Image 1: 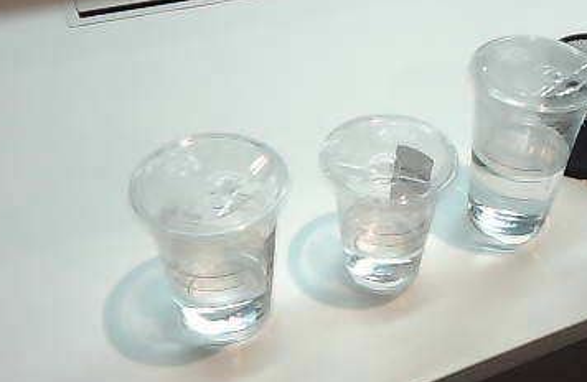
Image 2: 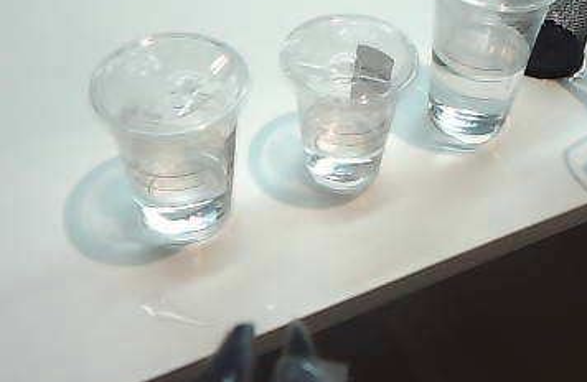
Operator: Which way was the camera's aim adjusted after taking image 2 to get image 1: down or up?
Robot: up
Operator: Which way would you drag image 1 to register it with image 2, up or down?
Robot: up
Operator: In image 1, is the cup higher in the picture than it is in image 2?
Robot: no
